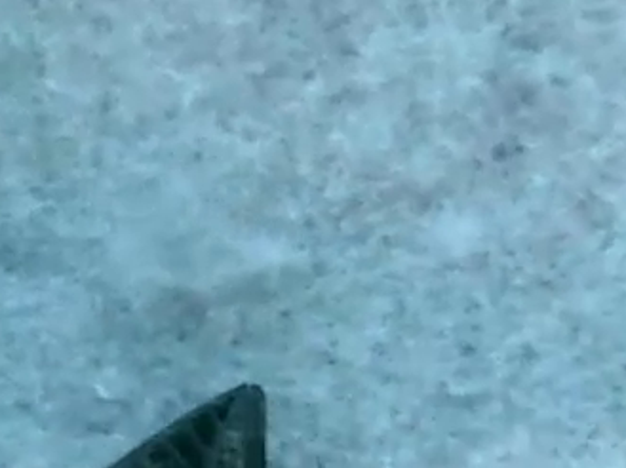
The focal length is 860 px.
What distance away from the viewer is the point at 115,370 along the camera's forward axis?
11.7 centimetres

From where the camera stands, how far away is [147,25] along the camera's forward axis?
0.110 meters

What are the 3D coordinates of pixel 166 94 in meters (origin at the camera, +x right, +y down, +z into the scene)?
(-0.019, -0.018, 0.111)

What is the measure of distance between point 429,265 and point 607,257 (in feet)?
0.079

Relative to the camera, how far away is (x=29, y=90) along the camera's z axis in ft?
0.364

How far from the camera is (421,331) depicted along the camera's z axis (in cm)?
11.6

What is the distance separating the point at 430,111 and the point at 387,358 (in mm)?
34

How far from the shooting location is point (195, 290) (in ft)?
0.377

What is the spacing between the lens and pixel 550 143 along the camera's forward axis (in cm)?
11.2

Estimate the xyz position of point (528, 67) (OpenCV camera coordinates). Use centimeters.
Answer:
(2.8, -2.1, 11.1)

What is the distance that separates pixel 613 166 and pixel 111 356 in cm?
7.2

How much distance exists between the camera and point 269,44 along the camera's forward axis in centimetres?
11.1

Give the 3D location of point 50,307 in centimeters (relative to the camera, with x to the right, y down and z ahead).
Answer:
(-3.5, 1.0, 11.5)

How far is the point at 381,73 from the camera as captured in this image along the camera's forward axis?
111 mm

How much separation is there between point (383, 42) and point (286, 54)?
13 millimetres

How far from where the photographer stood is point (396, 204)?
11.4cm

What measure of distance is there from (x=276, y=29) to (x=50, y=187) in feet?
0.117

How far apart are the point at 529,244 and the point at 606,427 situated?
28 mm
